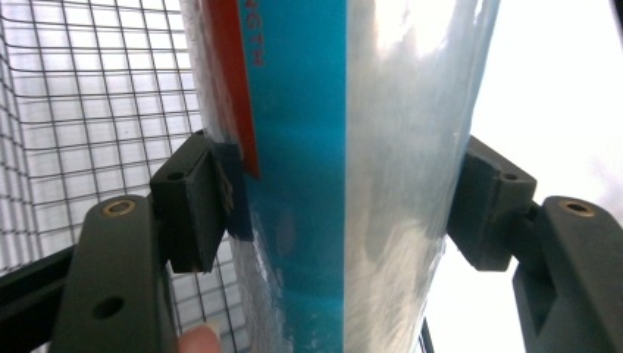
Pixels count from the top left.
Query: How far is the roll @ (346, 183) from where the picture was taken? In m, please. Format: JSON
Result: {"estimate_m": 0.062}
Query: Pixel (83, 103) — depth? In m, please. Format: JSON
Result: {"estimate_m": 0.160}
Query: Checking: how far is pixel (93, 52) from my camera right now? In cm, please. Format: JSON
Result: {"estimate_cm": 16.6}
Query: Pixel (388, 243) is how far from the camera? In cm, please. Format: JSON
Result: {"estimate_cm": 7.3}
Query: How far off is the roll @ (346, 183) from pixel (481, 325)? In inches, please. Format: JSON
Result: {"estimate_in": 11.1}
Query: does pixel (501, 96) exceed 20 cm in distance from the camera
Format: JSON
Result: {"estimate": true}
